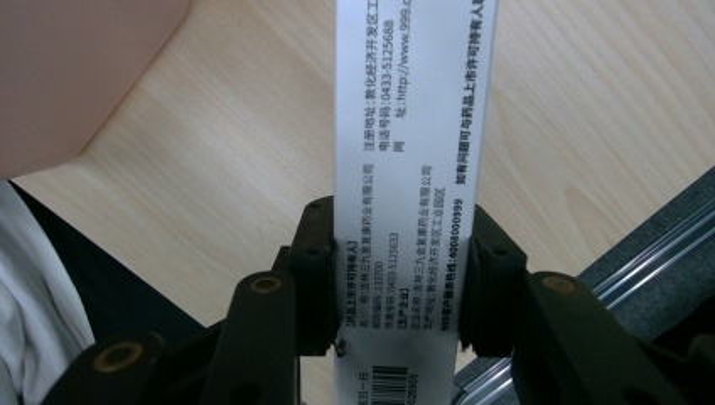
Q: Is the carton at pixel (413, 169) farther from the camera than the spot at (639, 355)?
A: Yes.
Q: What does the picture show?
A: A black two-fingered gripper holds a white box printed with Chinese text and a barcode above a light wood-grain surface.
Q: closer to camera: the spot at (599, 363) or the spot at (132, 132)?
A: The spot at (599, 363).
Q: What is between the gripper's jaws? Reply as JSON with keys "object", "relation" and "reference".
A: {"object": "white printed box", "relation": "between", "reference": "black gripper jaws"}
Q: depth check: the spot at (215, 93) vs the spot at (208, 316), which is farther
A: The spot at (208, 316).
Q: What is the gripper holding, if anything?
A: It is holding a white box with Chinese text on it.
